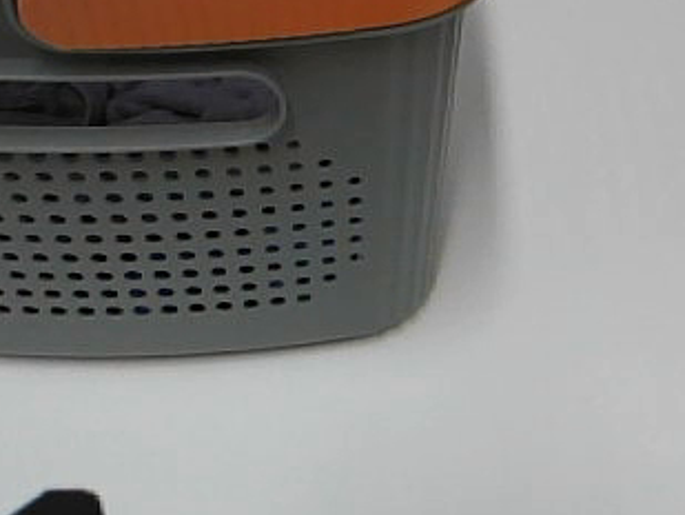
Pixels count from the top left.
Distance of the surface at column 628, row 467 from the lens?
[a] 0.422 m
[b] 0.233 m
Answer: a
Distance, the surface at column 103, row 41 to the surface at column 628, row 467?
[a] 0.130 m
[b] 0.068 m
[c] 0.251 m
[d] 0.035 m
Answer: c
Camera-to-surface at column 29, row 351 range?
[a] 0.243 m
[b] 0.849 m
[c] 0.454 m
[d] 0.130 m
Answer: c
